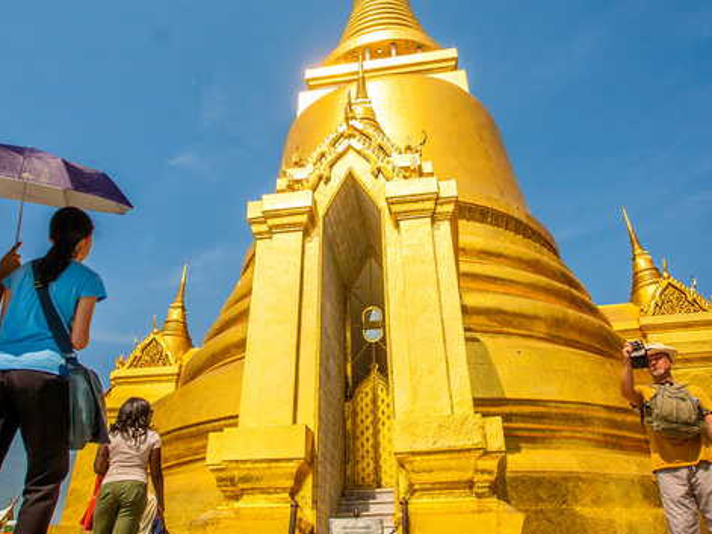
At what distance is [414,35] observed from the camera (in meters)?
15.7

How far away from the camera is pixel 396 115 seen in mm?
10927

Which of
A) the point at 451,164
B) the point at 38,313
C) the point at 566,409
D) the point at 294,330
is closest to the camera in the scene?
the point at 38,313

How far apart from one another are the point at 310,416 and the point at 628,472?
3.29 meters

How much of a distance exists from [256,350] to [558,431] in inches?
131

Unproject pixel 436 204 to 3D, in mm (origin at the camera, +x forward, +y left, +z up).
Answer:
(5138, -668, 517)

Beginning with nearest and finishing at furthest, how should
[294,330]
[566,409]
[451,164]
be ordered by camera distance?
[294,330] → [566,409] → [451,164]

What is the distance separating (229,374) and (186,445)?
945 millimetres

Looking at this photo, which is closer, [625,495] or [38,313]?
[38,313]

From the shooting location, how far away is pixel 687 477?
126 inches

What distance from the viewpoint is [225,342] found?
8.03m

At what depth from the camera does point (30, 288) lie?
7.87 ft

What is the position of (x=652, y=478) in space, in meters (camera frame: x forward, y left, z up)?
(5.78, -2.78, -1.98)

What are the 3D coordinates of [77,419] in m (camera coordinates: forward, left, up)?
(2.24, 1.00, -0.55)

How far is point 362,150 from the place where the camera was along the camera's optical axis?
5.76m

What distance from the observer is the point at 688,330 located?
35.5 ft

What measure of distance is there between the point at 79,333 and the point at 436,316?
8.95ft

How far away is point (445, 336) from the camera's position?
4499 mm

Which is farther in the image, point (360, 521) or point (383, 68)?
point (383, 68)

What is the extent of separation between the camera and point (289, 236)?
17.2 feet

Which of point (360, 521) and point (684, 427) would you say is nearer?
point (684, 427)

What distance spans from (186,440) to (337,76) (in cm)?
910

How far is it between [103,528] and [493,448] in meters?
2.43
